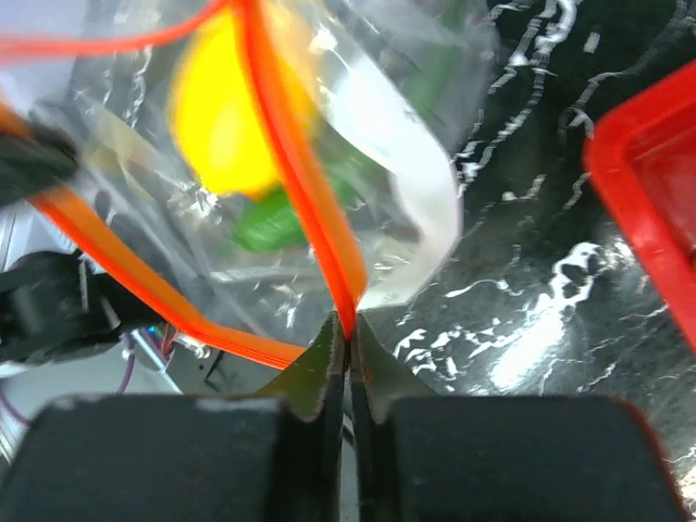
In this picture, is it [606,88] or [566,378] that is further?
[566,378]

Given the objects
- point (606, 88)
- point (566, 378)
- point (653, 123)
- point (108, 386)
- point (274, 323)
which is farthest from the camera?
point (108, 386)

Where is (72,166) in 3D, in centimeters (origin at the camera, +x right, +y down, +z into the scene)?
(-8.5, -3.0, 12.8)

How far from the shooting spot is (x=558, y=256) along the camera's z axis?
262mm

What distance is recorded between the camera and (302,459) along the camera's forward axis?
4.9 cm

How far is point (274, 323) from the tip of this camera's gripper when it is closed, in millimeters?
245

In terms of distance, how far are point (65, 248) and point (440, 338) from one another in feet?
1.61

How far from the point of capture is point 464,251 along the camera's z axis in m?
0.29

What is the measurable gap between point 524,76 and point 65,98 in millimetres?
506

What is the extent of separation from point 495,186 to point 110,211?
412mm

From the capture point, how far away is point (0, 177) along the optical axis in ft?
0.37

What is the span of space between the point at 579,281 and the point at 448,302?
0.276 feet

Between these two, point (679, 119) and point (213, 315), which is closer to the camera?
point (679, 119)

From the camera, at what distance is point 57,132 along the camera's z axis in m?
0.13

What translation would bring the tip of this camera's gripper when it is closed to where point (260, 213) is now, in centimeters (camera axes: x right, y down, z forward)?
(-4.4, -4.5, 6.1)

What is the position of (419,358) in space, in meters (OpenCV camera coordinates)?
(0.050, 0.069, 0.318)

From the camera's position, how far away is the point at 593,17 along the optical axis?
237mm

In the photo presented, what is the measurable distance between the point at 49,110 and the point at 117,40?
5.99 inches

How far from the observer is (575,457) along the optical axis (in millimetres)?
31

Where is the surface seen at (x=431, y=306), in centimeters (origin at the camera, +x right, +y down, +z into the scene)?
(5.7, 2.9, 30.8)

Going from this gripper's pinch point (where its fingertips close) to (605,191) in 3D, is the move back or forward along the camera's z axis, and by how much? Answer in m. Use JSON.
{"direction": "forward", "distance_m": 0.029}

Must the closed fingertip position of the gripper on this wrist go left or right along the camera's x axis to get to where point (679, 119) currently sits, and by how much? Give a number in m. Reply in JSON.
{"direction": "right", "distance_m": 0.136}

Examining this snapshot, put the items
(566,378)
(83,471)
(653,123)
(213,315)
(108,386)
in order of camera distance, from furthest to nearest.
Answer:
(108,386), (213,315), (566,378), (653,123), (83,471)

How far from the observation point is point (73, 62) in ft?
1.55

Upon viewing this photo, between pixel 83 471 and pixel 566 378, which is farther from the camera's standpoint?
pixel 566 378

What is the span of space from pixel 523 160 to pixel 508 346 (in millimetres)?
122

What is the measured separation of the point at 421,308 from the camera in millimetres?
312
